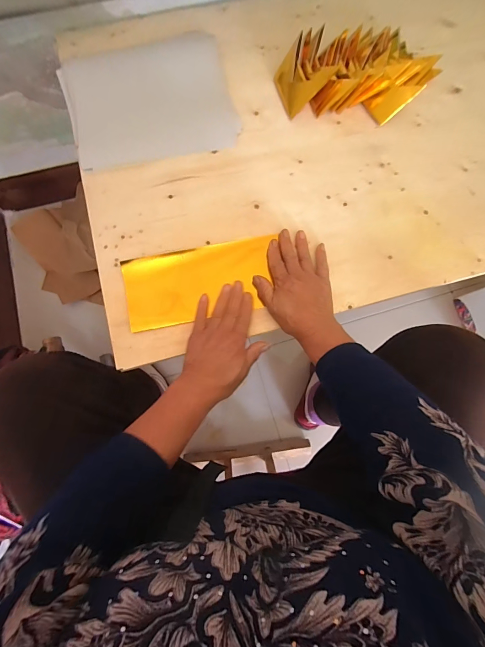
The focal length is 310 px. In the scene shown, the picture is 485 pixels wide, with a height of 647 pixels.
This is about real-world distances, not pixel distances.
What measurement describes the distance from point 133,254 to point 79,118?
0.857 ft

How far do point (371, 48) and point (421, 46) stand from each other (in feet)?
0.449

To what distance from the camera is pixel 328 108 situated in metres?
0.535

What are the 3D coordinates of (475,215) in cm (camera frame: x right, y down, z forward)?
(37.3, -17.3, 50.1)

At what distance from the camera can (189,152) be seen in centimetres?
52.1

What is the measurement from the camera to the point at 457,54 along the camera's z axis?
583mm

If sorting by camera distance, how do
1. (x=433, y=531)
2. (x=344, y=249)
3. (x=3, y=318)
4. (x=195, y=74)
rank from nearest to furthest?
(x=433, y=531) < (x=344, y=249) < (x=195, y=74) < (x=3, y=318)

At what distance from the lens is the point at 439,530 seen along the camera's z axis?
22.8 centimetres

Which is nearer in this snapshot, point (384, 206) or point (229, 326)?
point (229, 326)

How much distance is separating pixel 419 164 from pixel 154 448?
0.595m

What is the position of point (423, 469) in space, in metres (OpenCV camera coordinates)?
(0.153, 0.123, 0.264)

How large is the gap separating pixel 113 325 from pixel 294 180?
1.197 feet

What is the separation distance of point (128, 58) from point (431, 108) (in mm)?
540

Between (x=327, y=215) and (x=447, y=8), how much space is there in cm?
51.3

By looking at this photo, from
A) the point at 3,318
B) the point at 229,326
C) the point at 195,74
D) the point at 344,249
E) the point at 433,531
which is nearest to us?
the point at 433,531

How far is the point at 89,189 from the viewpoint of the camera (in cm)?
50.5

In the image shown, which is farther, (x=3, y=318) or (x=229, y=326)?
(x=3, y=318)

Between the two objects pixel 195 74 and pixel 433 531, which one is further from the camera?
pixel 195 74

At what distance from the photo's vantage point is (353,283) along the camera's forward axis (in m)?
0.469

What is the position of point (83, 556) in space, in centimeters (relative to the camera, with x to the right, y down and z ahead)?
(-13.3, 19.6, 26.4)

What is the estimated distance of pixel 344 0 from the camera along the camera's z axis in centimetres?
60.2

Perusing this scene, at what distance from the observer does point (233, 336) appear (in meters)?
0.423

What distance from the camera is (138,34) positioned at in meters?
0.578
